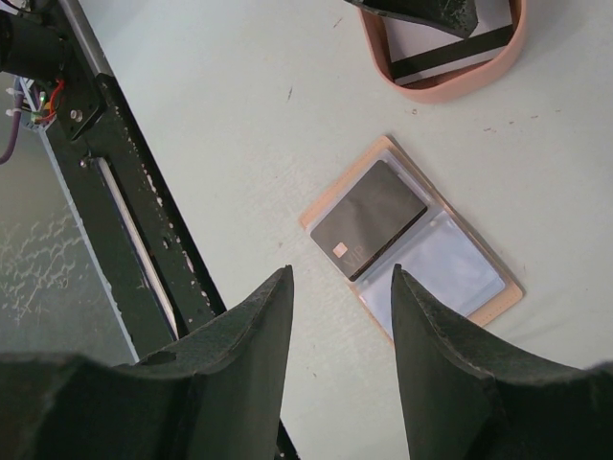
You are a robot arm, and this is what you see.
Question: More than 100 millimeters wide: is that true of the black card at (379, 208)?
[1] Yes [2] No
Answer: 2

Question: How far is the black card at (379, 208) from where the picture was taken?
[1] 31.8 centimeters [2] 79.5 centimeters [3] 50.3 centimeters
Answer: 1

